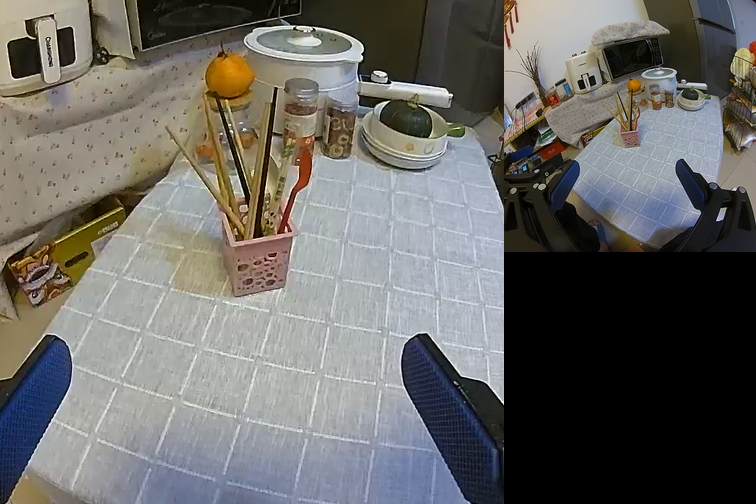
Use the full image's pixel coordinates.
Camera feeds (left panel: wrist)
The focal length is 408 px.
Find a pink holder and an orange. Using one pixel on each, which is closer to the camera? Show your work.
Pink holder: at (261, 256), depth ~ 46.4 cm
Orange: at (229, 75), depth ~ 61.3 cm
Depths: 46.4 < 61.3
Answer: pink holder
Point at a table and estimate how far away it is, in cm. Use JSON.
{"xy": [372, 391], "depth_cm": 40.2}
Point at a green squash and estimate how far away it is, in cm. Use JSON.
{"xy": [406, 117], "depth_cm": 66.3}
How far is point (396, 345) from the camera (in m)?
0.443
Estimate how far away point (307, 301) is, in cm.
49.9
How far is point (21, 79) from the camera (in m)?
0.628
